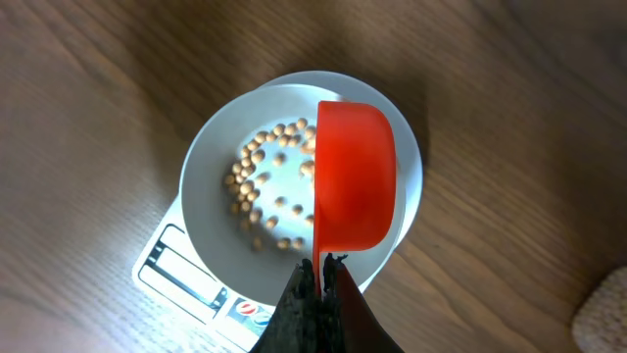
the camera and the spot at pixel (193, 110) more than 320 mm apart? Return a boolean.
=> False
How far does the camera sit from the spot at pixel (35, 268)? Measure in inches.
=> 10.3 in
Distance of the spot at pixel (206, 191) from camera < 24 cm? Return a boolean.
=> True
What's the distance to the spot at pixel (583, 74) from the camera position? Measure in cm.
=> 24.4 cm
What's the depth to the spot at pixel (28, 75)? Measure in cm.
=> 25.2 cm
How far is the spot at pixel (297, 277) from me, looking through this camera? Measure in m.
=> 0.083 m
